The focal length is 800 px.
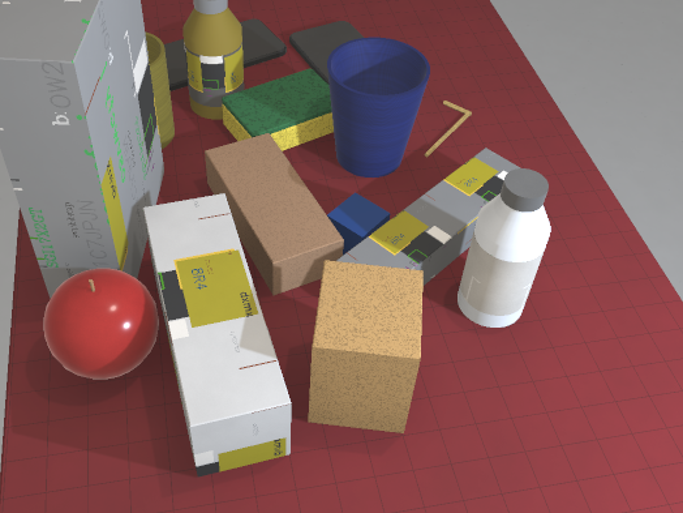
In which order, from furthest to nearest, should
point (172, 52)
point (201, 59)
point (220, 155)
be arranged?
point (172, 52) > point (201, 59) > point (220, 155)

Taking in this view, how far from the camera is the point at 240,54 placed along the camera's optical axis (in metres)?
0.75

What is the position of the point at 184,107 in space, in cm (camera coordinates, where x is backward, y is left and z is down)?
(-79.0, 15.6, -14.7)

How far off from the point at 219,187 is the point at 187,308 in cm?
17.2

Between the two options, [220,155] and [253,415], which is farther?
[220,155]

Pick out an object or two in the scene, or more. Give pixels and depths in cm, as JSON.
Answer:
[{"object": "bottle", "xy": [213, 51], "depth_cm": 72.4}, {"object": "box", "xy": [273, 212], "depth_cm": 64.3}, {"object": "cup", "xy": [372, 118], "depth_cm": 67.3}]

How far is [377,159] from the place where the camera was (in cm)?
71.6

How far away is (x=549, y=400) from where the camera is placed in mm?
585

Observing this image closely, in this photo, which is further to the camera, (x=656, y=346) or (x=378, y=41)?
(x=378, y=41)

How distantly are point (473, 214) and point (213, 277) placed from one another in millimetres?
225

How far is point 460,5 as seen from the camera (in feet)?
3.11

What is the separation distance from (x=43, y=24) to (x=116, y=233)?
0.15 metres

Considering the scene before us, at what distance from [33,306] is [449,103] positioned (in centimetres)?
44.3

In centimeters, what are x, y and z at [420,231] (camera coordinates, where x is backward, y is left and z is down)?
(-63.9, -6.3, -2.0)

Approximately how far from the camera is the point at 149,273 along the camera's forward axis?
2.109ft

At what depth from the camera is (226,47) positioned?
726 mm

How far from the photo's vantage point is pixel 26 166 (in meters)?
0.51

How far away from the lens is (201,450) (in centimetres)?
50.3
